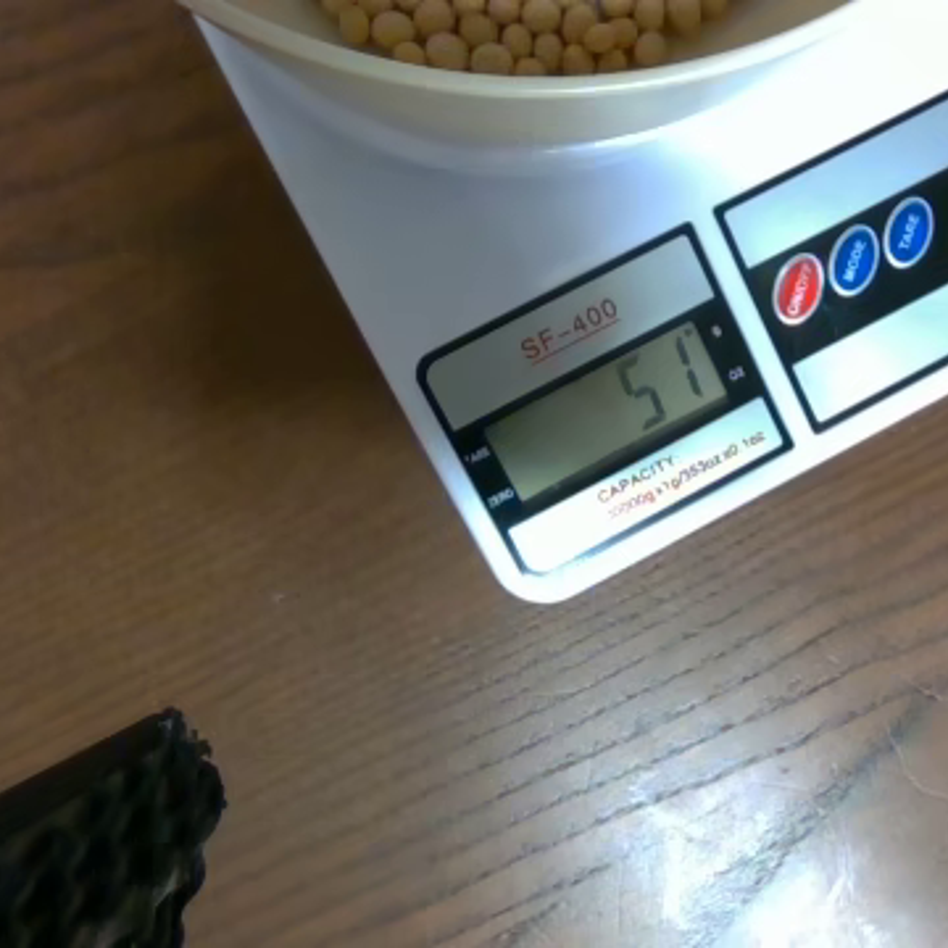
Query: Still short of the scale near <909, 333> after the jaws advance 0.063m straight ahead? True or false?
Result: True.
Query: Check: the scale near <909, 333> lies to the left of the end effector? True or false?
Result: False.
